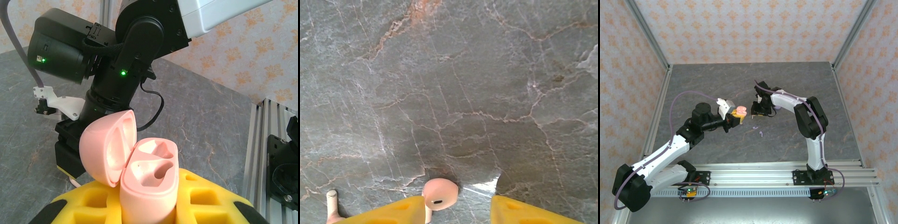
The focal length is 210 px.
fingertips to the pale pink earbud near (440, 195):
0.8 centimetres to the left, 0.2 centimetres up and 0.4 centimetres forward.
